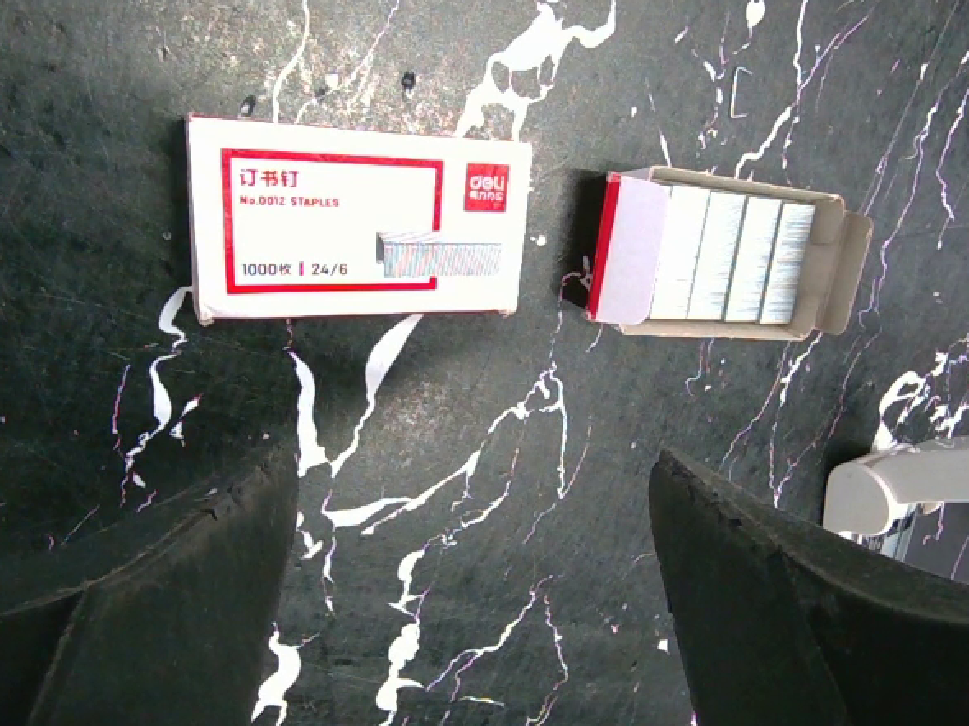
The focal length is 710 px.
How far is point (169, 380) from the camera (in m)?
0.151
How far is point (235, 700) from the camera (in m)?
0.113
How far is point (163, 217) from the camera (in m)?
0.141
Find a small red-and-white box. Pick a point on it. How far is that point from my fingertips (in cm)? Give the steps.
Where the fingertips would meet: at (470, 463), depth ≈ 14.9 cm
Small red-and-white box: at (352, 222), depth ≈ 14.0 cm
Ahead = object depth - fingertip depth = 14.0 - 14.9 = -0.9 cm
Right of the fingertips ≈ -2.3 cm
Down from the fingertips ≈ -4.8 cm
Straight-line distance = √(ahead² + right² + down²) = √((-0.9)² + (-2.3)² + (-4.8)²) = 5.4 cm
